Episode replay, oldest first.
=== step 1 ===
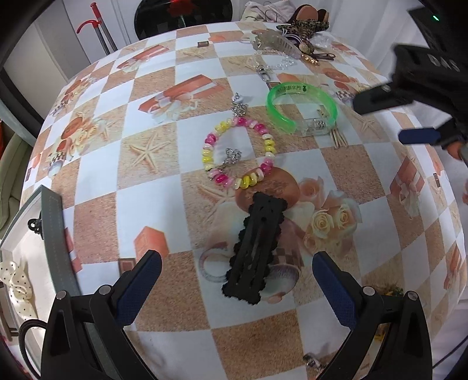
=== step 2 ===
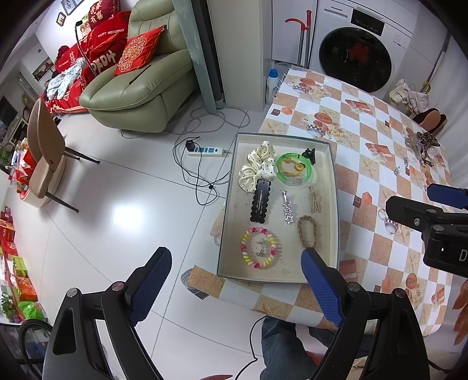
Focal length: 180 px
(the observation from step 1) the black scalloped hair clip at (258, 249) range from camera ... 4.8 inches
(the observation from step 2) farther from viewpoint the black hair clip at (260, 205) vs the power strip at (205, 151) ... the power strip
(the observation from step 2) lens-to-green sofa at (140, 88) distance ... 26.0 inches
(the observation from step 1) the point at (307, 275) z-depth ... 4.8 inches
